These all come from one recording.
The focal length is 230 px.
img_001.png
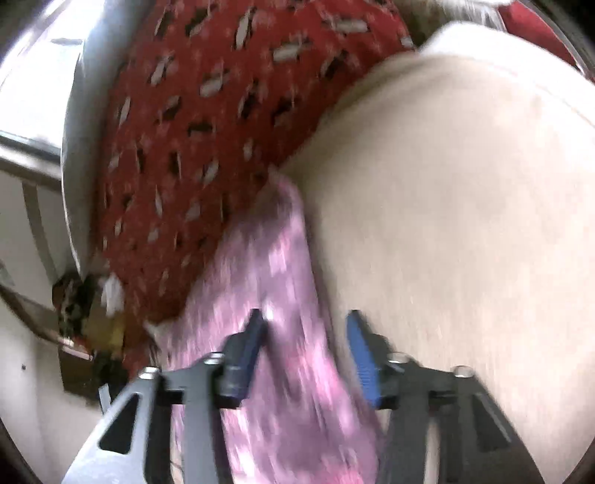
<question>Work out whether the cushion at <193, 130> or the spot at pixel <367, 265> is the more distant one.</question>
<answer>The cushion at <193, 130> is further.</answer>
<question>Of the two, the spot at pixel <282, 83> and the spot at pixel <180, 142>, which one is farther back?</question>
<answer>the spot at pixel <180, 142></answer>
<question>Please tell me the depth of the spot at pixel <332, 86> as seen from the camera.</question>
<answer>The depth is 22.1 centimeters.</answer>
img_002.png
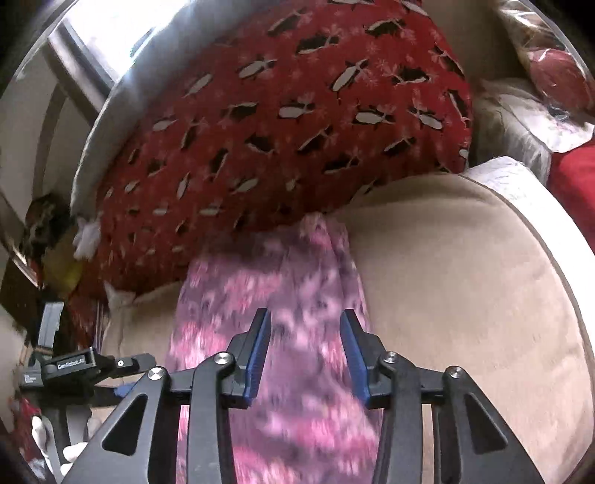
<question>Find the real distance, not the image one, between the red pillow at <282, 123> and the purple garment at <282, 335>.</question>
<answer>Around 24.6 centimeters.</answer>
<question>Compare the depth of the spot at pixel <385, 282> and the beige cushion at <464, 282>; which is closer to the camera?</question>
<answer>The beige cushion at <464, 282>, by the look of it.</answer>
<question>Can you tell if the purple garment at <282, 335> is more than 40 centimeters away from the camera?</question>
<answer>Nope.</answer>
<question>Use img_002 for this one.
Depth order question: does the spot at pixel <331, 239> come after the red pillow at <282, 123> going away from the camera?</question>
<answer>Nope.</answer>
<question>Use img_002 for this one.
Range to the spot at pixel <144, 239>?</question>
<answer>Maybe 41.8 centimeters.</answer>
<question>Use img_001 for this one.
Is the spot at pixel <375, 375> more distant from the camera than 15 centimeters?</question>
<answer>Nope.</answer>
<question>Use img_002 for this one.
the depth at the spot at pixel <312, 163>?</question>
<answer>Around 29.5 centimeters.</answer>
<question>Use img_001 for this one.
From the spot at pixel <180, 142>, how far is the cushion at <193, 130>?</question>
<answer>Somewhere around 2.7 centimeters.</answer>
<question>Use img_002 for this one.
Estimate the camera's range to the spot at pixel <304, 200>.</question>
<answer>I'd estimate 33.9 centimeters.</answer>
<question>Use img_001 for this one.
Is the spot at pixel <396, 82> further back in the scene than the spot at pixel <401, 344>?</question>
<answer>Yep.</answer>
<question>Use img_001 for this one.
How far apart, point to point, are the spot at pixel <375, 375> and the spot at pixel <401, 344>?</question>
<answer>approx 3.9 centimeters</answer>
